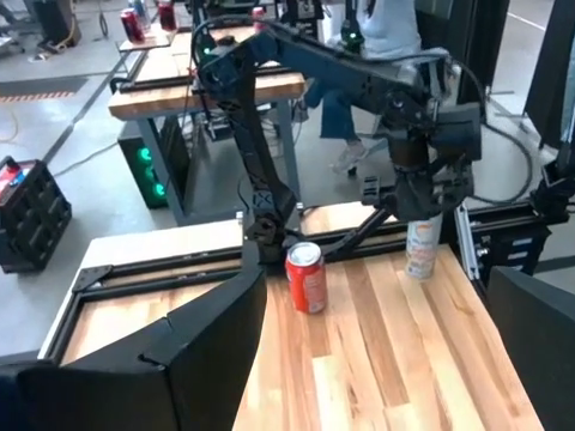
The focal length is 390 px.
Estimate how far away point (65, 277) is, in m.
1.966
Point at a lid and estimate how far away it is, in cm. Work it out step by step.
Pixel: (304, 253)
Edge pixels: (288, 254), (320, 254)
Size in the image = 320 − 288 = 32 px
Physical size ≈ 5.4 cm
Depth = focal length × physical size ÷ size in the image = 390 × 5.4 ÷ 32 = 65.8 cm
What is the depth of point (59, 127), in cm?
324.7
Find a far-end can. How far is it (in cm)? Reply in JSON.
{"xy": [132, 28], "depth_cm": 156.9}
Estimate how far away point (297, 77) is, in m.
1.621
